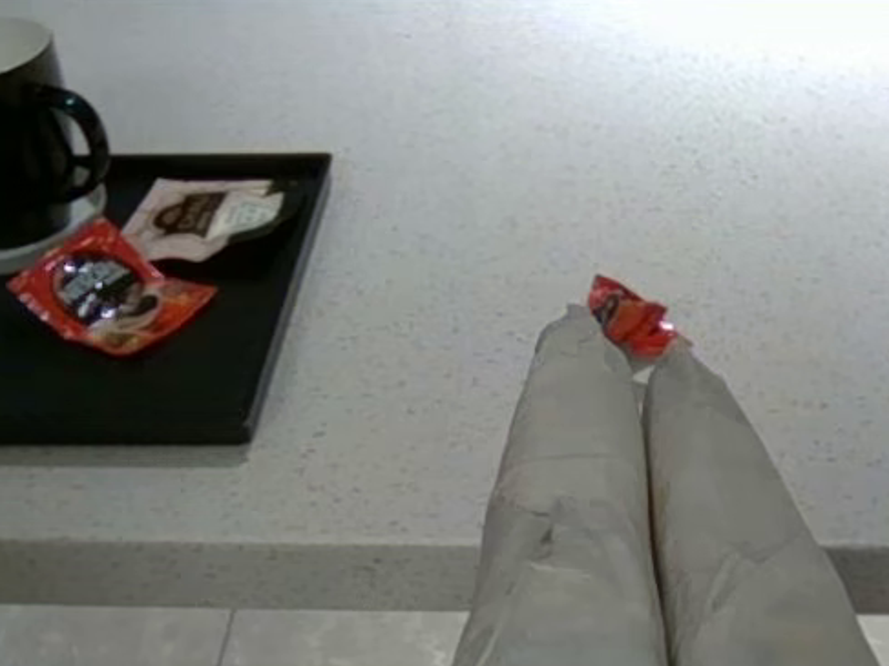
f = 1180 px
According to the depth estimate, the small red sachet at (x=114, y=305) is 559 millimeters from the camera.
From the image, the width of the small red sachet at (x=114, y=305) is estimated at 72 millimeters.
